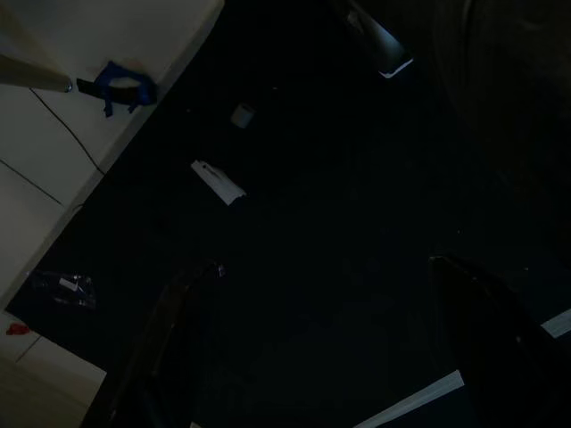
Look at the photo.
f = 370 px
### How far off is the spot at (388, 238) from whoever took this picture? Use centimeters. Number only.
52

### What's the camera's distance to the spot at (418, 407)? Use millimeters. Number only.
688

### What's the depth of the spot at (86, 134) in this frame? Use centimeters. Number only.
49

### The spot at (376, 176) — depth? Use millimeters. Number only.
481

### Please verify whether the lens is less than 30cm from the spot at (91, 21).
no

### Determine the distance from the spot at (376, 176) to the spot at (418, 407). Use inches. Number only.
19

